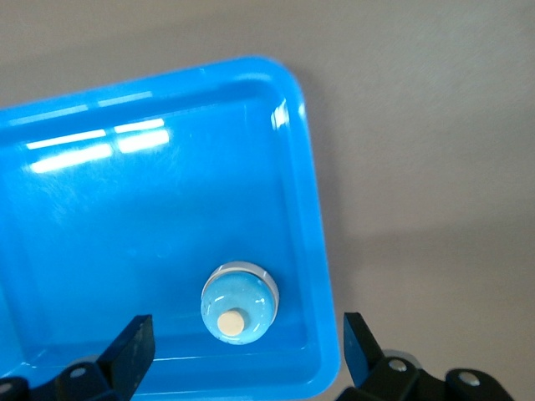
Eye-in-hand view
the bell forward distance from tips along the gripper's pointing direction (inches)	3.1
fingertip-to-bell lateral offset (inches; use signs: + is right)	-0.3
